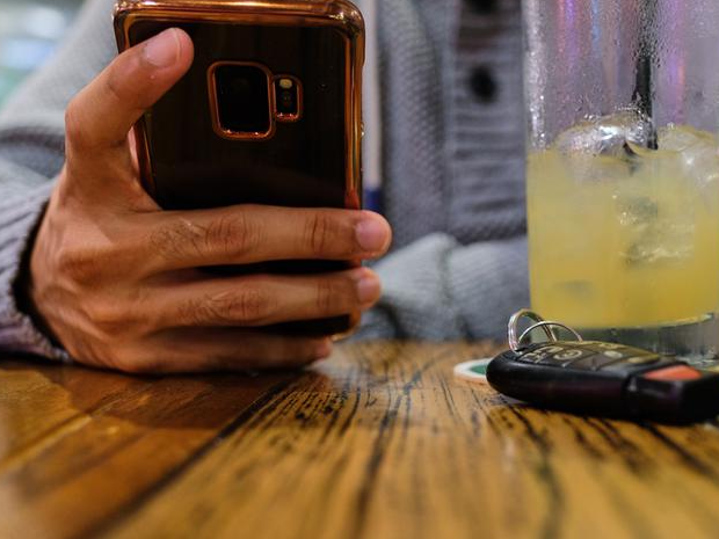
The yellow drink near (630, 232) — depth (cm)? 35.3cm
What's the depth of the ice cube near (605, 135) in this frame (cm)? 35.0cm
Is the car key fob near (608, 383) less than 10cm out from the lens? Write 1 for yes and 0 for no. 0
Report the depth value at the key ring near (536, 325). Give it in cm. 35.6cm
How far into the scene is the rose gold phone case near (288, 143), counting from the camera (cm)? 34.8cm
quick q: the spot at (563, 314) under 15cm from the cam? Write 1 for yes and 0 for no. 0
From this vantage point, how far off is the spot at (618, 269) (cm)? 35.1cm
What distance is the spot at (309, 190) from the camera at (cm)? 36.5cm
